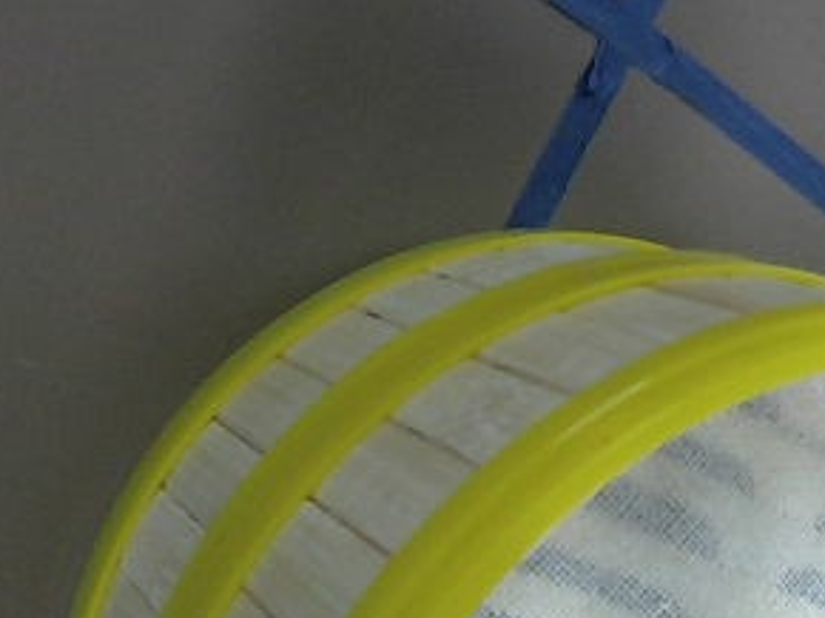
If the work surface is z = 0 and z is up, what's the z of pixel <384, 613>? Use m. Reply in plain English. Its height is 0.115 m.
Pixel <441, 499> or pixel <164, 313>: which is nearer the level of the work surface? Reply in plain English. It's pixel <164, 313>.
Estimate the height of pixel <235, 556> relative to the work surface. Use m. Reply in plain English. It's 0.065 m up.
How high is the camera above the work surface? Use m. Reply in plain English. It's 0.273 m up.
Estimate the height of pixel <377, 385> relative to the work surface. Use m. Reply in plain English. Its height is 0.063 m.
